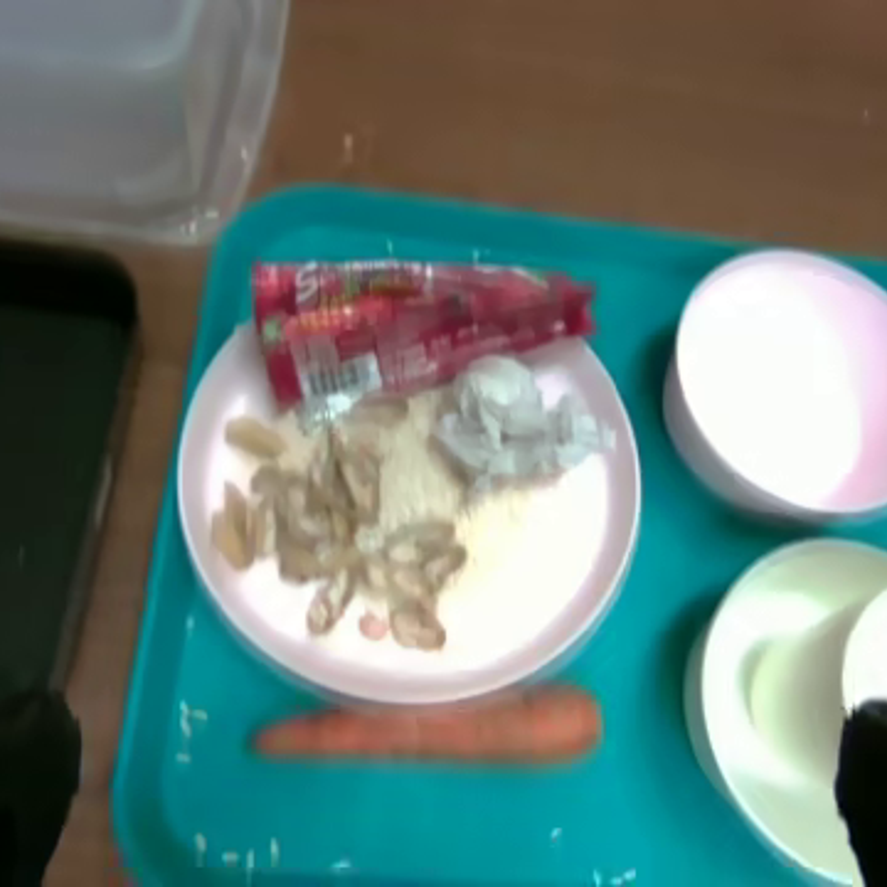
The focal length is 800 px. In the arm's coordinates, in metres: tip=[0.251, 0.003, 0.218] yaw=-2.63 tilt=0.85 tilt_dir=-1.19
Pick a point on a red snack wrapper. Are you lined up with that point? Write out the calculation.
Red snack wrapper: pixel (407, 321)
Spot straight below the gripper: (370, 753)
Offset right in the picture ≈ 0.006 m
Offset up in the picture ≈ 0.163 m
Picture right, in the arm's axes = (cos(yaw), sin(yaw)) = (cos(-2.63), sin(-2.63)) = (-0.872, -0.490)
Picture up, in the arm's axes = (-sin(yaw), cos(yaw)) = (0.490, -0.872)
Move = offset right · picture right + offset up · picture up = 0.006 · (-0.872, -0.490) + 0.163 · (0.490, -0.872) = (0.075, -0.145) m
New position = tip + move = (0.251, 0.003) + (0.075, -0.145) = (0.326, -0.142) m
Distance to move = √(0.075² + (-0.145)²) = 0.163 m
Lined up (within 0.02 m)? 0.163 ≥ 0.02, so no
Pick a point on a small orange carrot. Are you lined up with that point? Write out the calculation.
Small orange carrot: pixel (420, 725)
Spot straight below the gripper: (370, 753)
Offset right in the picture ≈ 0.018 m
Offset up in the picture ≈ 0.009 m
Picture right, in the arm's axes = (cos(yaw), sin(yaw)) = (cos(-2.63), sin(-2.63)) = (-0.872, -0.490)
Picture up, in the arm's axes = (-sin(yaw), cos(yaw)) = (0.490, -0.872)
Move = offset right · picture right + offset up · picture up = 0.018 · (-0.872, -0.490) + 0.009 · (0.490, -0.872) = (-0.011, -0.017) m
New position = tip + move = (0.251, 0.003) + (-0.011, -0.017) = (0.240, -0.014) m
Distance to move = √((-0.011)² + (-0.017)²) = 0.02025 m
Lined up (within 0.02 m)? 0.02025 ≥ 0.02, so no
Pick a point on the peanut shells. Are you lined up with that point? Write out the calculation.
Peanut shells: pixel (326, 533)
Spot straight below the gripper: (370, 753)
Offset right in the picture ≈ -0.020 m
Offset up in the picture ≈ 0.078 m
Picture right, in the arm's axes = (cos(yaw), sin(yaw)) = (cos(-2.63), sin(-2.63)) = (-0.872, -0.490)
Picture up, in the arm's axes = (-sin(yaw), cos(yaw)) = (0.490, -0.872)
Move = offset right · picture right + offset up · picture up = -0.020 · (-0.872, -0.490) + 0.078 · (0.490, -0.872) = (0.056, -0.058) m
New position = tip + move = (0.251, 0.003) + (0.056, -0.058) = (0.307, -0.055) m
Distance to move = √(0.056² + (-0.058)²) = 0.081 m
Lined up (within 0.02 m)? 0.081 ≥ 0.02, so no
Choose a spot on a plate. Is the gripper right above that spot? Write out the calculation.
Plate: pixel (562, 565)
Spot straight below the gripper: (370, 753)
Offset right in the picture ≈ 0.077 m
Offset up in the picture ≈ 0.074 m
Picture right, in the arm's axes = (cos(yaw), sin(yaw)) = (cos(-2.63), sin(-2.63)) = (-0.872, -0.490)
Picture up, in the arm's axes = (-sin(yaw), cos(yaw)) = (0.490, -0.872)
Move = offset right · picture right + offset up · picture up = 0.077 · (-0.872, -0.490) + 0.074 · (0.490, -0.872) = (-0.031, -0.102) m
New position = tip + move = (0.251, 0.003) + (-0.031, -0.102) = (0.220, -0.099) m
Distance to move = √((-0.031)² + (-0.102)²) = 0.107 m
Lined up (within 0.02 m)? 0.107 ≥ 0.02, so no
